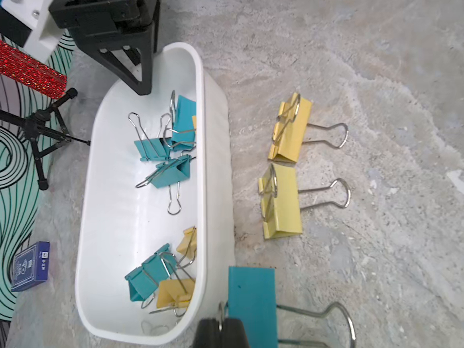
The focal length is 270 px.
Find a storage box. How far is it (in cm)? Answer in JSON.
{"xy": [110, 201], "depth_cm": 30.8}
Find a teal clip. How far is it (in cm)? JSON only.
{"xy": [253, 325], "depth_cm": 12.0}
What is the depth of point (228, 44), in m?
0.309
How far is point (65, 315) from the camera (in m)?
0.384
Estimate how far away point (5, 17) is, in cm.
23.1
